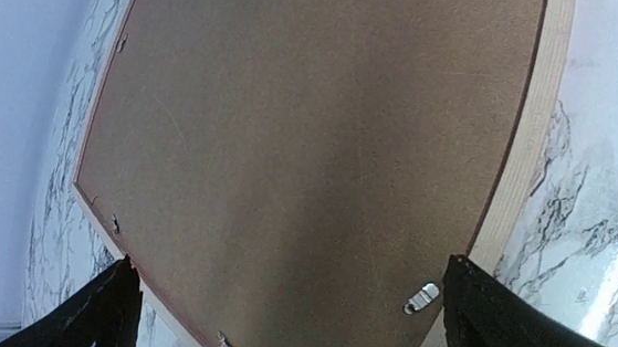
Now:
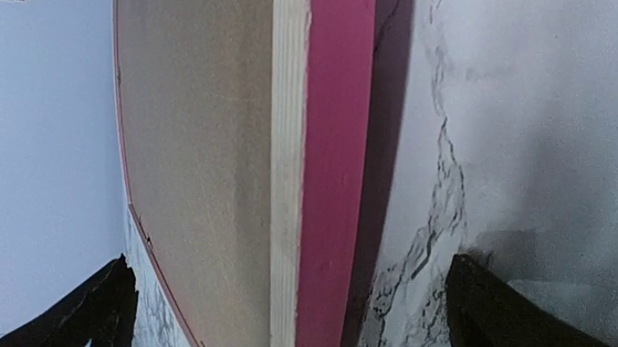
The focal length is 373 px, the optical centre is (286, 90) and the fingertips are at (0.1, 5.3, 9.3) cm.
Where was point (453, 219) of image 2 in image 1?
[563, 148]
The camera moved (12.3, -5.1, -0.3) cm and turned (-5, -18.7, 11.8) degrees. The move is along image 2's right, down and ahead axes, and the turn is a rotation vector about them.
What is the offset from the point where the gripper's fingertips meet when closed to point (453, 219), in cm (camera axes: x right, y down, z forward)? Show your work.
Match in image 1: (563, 148)
Lens distortion: too large to triangulate
Estimated depth ≈ 9.6 cm
Right of the camera ≈ 4.8 cm
Down from the camera ≈ 3.7 cm
From the fingertips = (right, down, depth) - fingertips = (4.8, 3.7, 9.6) - (0.1, 5.3, 9.3) = (4.7, -1.6, 0.3) cm
Between the fingers? maybe
